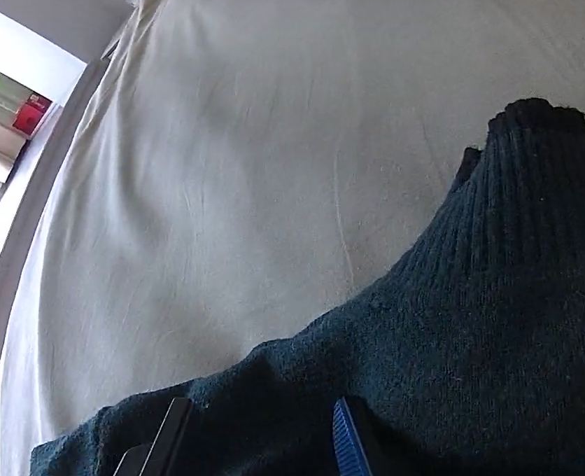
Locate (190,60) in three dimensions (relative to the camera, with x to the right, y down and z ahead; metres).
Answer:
(-0.104, -0.191, 0.422)

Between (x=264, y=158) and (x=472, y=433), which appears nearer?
(x=472, y=433)

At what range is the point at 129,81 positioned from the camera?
56.1 centimetres

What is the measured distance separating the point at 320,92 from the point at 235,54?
0.146 m

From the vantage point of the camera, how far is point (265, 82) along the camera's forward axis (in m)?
0.292

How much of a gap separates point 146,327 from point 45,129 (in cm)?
170.5

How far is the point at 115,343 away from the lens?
26.5cm

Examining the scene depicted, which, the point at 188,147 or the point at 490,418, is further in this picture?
the point at 188,147

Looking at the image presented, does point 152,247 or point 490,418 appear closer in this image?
point 490,418

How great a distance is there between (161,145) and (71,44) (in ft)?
5.084

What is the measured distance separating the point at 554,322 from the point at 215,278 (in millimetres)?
178

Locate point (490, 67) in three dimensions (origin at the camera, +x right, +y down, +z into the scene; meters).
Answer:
(0.089, -0.080, 0.171)

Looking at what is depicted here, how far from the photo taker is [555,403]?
7.0cm

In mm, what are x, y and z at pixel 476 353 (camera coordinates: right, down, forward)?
(41, 24, 86)

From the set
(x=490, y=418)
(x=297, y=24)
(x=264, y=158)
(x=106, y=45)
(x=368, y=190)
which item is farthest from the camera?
(x=106, y=45)

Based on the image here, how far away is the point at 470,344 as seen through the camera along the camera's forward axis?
0.087 metres

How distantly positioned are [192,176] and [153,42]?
1.371 ft

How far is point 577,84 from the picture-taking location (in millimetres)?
138

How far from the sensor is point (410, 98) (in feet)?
0.639

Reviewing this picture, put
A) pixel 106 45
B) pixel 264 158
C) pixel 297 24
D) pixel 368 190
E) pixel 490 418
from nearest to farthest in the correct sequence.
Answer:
pixel 490 418, pixel 368 190, pixel 264 158, pixel 297 24, pixel 106 45

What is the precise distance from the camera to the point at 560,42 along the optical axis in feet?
0.494

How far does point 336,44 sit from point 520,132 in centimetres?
18.1

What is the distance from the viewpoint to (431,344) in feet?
0.309
